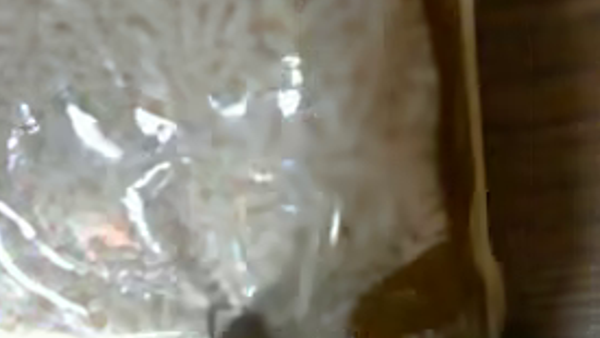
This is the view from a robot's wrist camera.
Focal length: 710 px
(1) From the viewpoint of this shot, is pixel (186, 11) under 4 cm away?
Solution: no
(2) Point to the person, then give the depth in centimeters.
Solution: I don't see any person in this image.
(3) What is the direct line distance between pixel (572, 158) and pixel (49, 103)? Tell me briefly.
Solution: A string stretched from pixel (572, 158) to pixel (49, 103) would measure 6.4 cm.
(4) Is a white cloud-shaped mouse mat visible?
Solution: no
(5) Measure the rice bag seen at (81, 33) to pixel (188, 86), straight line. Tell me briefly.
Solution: The distance from the rice bag seen at (81, 33) to pixel (188, 86) is 1.3 cm.
